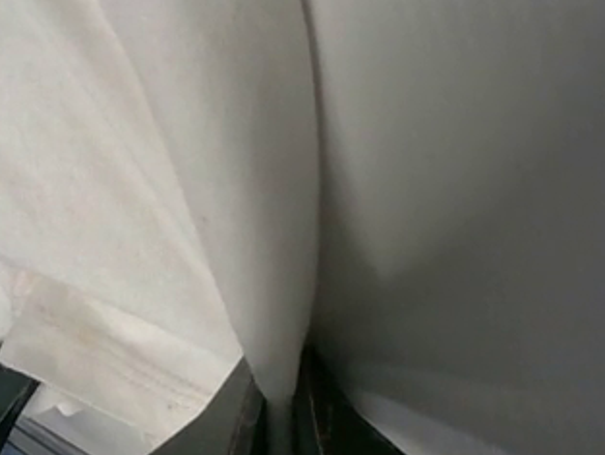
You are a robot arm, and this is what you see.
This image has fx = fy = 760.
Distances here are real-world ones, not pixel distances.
<question>I want to know how far the spot at pixel column 209, row 297 is from the spot at pixel column 368, row 210. Answer in a sentence.</question>
<answer>That's roughly 5.0 cm.</answer>
<question>How far off is the spot at pixel column 547, row 124 from whoever took this picture? Tell me briefly.</question>
<answer>Roughly 8.4 cm from the viewpoint.</answer>
<question>How do the spot at pixel column 368, row 210 and the spot at pixel column 209, row 297 compare, which is closer to the camera? Tell me briefly.</question>
<answer>Looks like the spot at pixel column 368, row 210.</answer>
<question>Distance of the spot at pixel column 517, row 212 from the lens? Tell me briefly.</question>
<answer>9.2 cm from the camera.</answer>
